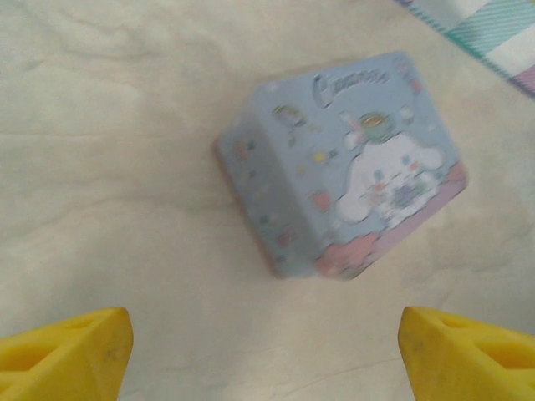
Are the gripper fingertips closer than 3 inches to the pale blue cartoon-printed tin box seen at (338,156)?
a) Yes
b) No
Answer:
b
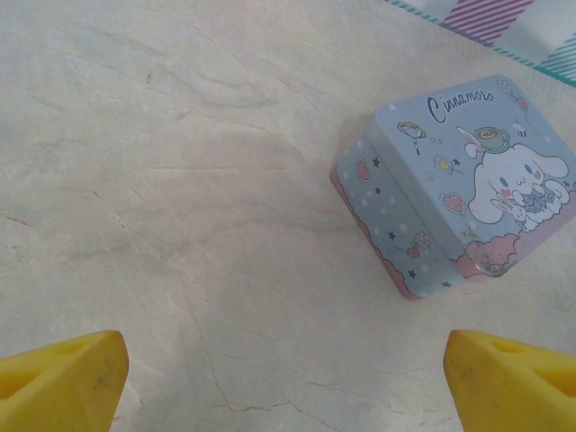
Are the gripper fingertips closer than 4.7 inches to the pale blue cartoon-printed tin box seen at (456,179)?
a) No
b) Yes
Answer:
a
